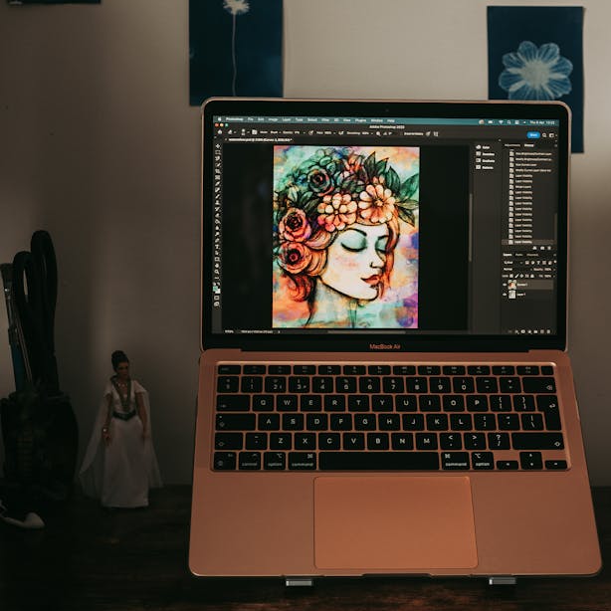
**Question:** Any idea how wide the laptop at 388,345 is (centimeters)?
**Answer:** about 29.4 centimeters

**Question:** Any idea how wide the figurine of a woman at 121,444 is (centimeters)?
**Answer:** about 5.4 centimeters

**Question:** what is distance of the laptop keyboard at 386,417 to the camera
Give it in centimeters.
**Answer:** about 110.7 centimeters

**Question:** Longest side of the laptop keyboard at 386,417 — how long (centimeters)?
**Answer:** about 26.7 centimeters

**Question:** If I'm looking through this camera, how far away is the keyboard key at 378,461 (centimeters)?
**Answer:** about 108.3 centimeters

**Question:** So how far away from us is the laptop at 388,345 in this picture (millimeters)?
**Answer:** about 1156 millimeters

